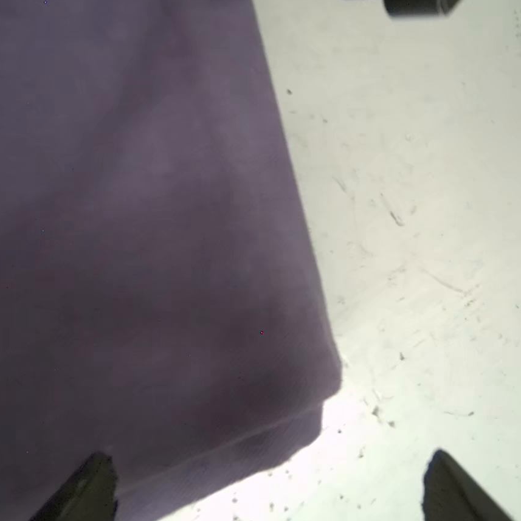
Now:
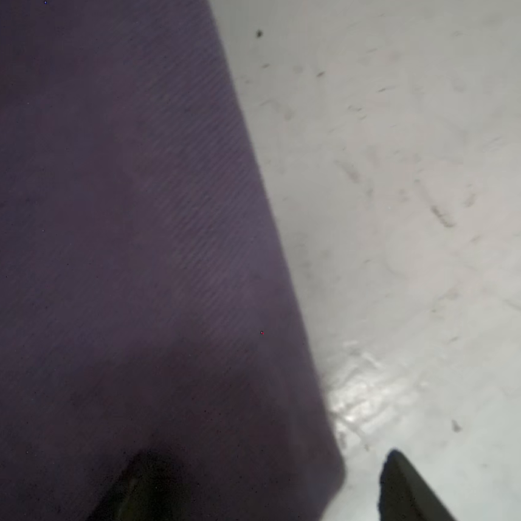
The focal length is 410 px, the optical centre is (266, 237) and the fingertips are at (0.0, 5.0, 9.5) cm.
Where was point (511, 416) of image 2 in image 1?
[436, 353]
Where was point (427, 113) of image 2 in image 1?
[388, 152]
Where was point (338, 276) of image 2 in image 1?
[331, 250]
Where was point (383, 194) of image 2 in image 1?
[361, 200]
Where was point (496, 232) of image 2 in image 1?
[429, 231]
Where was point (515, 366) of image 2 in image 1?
[439, 320]
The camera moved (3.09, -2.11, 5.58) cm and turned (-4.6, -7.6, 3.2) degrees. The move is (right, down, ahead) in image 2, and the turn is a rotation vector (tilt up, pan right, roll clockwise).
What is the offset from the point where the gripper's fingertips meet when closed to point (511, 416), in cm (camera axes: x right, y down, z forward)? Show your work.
Same point in image 1: (436, 353)
Lens distortion: small
Without the rotation = (436, 353) rotated by (4.6, 7.6, -3.2) degrees = (506, 313)
Disparity in y = 313 - 416 = -103 px
Pixels from centre = 313 - 237 = 76 px
Depth = (focal length · move down - pixels from centre · move ahead) / disparity = (410 · (-2.11) - 76 · 5.58) / (-103) = (-865.1 - 424.08) / (-103) = -1289.18 / (-103) = 12.5 cm
Right of the camera ≈ 7.5 cm
Down from the camera ≈ 5.1 cm
From the fingertips = (right, down, depth) - fingertips = (7.5, 5.1, 12.5) - (0.0, 5.0, 9.5) = (7.5, 0.1, 3.0) cm
Would closing now pinch that exact spot? no
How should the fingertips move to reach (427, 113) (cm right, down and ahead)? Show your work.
Same point in image 1: (388, 152)
Lens distortion: small
Without the rotation = (388, 152) rotated by (4.6, 7.6, -3.2) degrees = (447, 103)
Disparity in x = 447 - 427 = 20 px
Pixels from centre = 447 - 266 = 181 px
Depth = (focal length · move right - pixels from centre · move ahead) / disparity = (410 · 3.09 - 181 · 5.58) / 20 = (1266.9 - 1009.98) / 20 = 256.92 / 20 = 12.8 cm
Right of the camera ≈ 5.0 cm
Down from the camera ≈ -3.6 cm
From the fingertips = (right, down, depth) - fingertips = (5.0, -3.6, 12.8) - (0.0, 5.0, 9.5) = (5.0, -8.6, 3.3) cm
Would closing now pinch that exact spot? no
